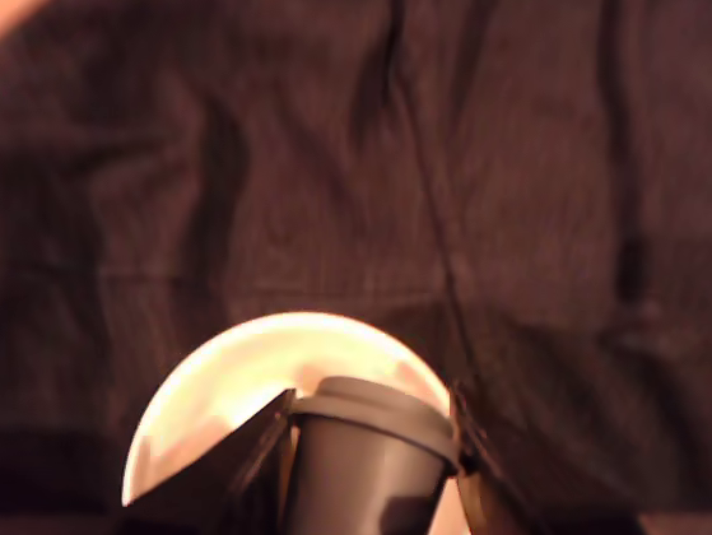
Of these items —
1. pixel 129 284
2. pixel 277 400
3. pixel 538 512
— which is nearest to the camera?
pixel 538 512

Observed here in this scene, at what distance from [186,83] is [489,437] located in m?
0.172

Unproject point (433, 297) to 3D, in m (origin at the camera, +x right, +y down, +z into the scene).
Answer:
(0.030, 0.012, 0.228)

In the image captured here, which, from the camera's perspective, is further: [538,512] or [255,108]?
[255,108]

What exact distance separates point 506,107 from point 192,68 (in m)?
0.125

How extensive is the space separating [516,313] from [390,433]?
146mm

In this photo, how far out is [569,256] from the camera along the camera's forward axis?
23.4cm

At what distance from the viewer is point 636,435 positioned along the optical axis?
0.731 ft

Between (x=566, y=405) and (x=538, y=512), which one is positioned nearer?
(x=538, y=512)

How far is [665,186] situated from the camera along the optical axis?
24.0cm

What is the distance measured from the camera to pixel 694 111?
9.75 inches

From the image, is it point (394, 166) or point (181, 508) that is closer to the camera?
point (181, 508)

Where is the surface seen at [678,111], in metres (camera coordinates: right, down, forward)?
(0.134, -0.065, 0.247)

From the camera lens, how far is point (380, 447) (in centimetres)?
9.6

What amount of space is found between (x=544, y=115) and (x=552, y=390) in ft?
0.366

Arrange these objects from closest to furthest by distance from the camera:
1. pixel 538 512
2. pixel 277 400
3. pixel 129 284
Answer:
pixel 538 512 < pixel 277 400 < pixel 129 284

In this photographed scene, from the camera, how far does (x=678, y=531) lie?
0.178 ft

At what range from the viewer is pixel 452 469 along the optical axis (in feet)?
0.339

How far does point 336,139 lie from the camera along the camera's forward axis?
0.749 feet

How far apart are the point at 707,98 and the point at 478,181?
10.6cm

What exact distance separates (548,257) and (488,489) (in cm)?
15.1

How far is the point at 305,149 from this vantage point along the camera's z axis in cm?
22.5

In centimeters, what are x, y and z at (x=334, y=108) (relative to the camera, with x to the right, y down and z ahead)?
(-0.9, -6.3, 23.0)
